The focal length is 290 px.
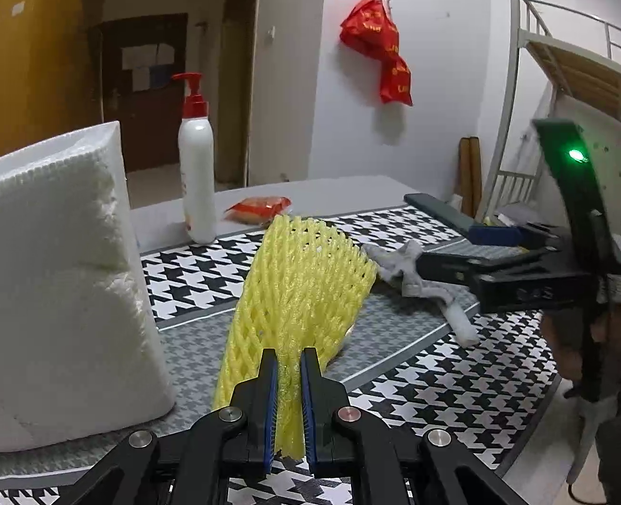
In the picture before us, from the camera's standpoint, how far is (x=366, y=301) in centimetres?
27.5

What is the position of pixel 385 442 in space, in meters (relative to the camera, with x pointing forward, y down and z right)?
(0.058, 0.045, 0.019)

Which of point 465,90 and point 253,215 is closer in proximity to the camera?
point 253,215

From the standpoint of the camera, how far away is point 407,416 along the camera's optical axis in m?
0.172

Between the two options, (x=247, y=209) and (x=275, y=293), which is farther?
(x=247, y=209)

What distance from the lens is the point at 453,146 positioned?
1.955 meters

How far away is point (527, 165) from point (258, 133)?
2.017m

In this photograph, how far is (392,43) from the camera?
1.150m

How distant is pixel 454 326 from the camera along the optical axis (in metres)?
0.245

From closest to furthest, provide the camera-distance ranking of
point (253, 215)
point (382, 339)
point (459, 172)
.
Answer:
point (382, 339) < point (253, 215) < point (459, 172)

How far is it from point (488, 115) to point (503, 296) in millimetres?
2543

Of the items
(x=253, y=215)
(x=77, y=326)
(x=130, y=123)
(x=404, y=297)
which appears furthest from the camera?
(x=130, y=123)

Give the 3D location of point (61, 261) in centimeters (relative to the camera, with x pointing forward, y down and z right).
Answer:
(7.8, 0.1, -9.0)

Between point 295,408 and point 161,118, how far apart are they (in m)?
3.856

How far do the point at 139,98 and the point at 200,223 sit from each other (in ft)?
11.785

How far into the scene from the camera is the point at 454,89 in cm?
167.5

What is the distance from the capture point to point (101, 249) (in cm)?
8.9

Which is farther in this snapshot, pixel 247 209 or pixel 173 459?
pixel 247 209

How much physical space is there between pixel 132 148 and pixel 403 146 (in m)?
3.119

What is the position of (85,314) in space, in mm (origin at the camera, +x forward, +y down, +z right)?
(92, 23, -92)

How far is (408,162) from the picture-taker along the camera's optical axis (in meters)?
1.779

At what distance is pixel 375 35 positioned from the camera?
42.67 inches

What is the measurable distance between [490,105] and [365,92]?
1344 mm
